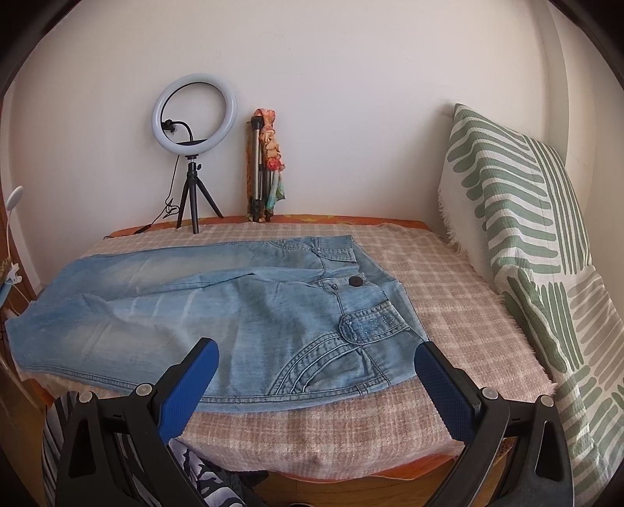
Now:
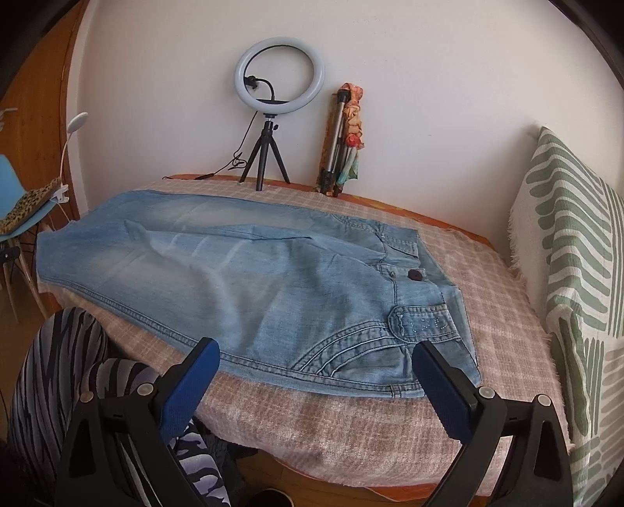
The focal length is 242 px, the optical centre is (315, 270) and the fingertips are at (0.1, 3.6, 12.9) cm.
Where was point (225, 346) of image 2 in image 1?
[208, 391]
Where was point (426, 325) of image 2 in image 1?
[375, 324]
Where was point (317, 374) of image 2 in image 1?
[291, 393]
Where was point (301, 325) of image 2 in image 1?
[266, 355]
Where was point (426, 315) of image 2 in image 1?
[373, 315]
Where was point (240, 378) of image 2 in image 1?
[229, 414]
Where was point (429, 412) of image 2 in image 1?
[398, 397]
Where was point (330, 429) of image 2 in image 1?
[316, 435]
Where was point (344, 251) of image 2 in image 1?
[286, 277]
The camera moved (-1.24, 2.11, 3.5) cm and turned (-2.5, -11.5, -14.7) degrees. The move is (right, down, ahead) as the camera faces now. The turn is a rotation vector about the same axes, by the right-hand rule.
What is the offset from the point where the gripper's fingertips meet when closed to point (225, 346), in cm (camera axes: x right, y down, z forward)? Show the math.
Match in image 1: (208, 391)
Lens distortion: too large to triangulate
Depth ~ 23.2 cm
Right of the camera ~ -9.4 cm
Down from the camera ~ 8.0 cm
Offset = (right, down, depth) - fingertips = (-9.4, 8.0, 23.2) - (0.1, 3.6, 12.9) = (-9.5, 4.4, 10.3) cm
Would the fingertips close on that exact spot? no
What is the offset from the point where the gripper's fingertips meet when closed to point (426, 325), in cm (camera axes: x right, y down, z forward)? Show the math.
Match in image 1: (375, 324)
Lens distortion: too large to triangulate
Depth ~ 28.5 cm
Right of the camera ~ 14.4 cm
Down from the camera ~ 7.1 cm
Offset = (right, down, depth) - fingertips = (14.4, 7.1, 28.5) - (0.1, 3.6, 12.9) = (14.3, 3.5, 15.6) cm
Would the fingertips close on that exact spot? no
